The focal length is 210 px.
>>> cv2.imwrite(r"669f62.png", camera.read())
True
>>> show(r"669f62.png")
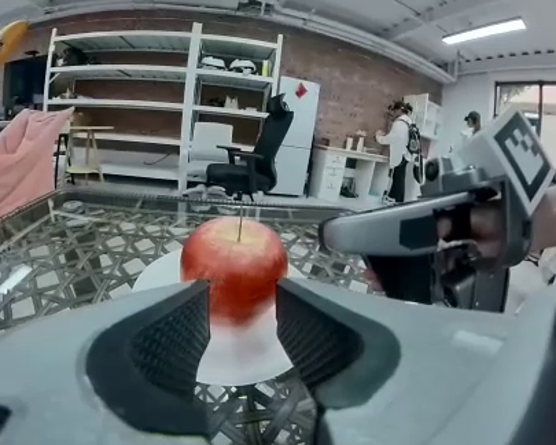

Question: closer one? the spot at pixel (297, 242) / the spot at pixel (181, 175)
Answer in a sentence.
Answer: From the camera's viewpoint, the closer of the spot at pixel (297, 242) and the spot at pixel (181, 175) is the spot at pixel (297, 242).

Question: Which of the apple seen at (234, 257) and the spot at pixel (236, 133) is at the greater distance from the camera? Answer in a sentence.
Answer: Out of the apple seen at (234, 257) and the spot at pixel (236, 133), the one further from the camera is the spot at pixel (236, 133).

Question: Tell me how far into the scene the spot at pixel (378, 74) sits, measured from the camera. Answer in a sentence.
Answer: Along the camera's viewing axis, the spot at pixel (378, 74) is 3.06 m out.

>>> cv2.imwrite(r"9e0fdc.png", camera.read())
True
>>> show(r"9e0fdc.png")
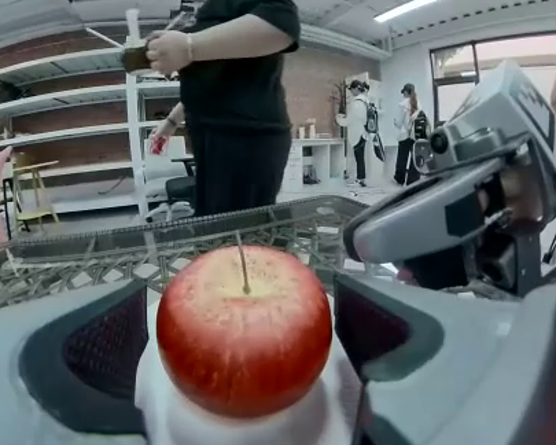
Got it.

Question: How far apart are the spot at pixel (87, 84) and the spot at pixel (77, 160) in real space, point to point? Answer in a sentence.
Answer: The straight-line distance between the spot at pixel (87, 84) and the spot at pixel (77, 160) is 1.08 m.

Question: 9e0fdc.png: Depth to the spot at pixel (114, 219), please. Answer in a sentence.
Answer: The spot at pixel (114, 219) has a depth from the camera of 1.94 m.

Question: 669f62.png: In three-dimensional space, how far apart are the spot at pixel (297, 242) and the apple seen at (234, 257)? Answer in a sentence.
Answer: In the real scene, the spot at pixel (297, 242) and the apple seen at (234, 257) are separated by 0.21 m, point to point.

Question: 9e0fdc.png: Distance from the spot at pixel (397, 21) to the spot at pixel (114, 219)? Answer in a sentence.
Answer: The 3D distance between the spot at pixel (114, 219) and the spot at pixel (397, 21) comes to 5.64 m.

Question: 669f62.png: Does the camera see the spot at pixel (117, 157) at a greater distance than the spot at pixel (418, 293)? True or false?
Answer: true

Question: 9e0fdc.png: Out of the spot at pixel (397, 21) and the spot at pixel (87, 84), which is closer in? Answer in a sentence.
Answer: Between the spot at pixel (397, 21) and the spot at pixel (87, 84), the one that comes first in depth is the spot at pixel (87, 84).

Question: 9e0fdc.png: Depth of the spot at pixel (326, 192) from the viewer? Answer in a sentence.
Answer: The z-distance from the camera to the spot at pixel (326, 192) is 3.03 m.

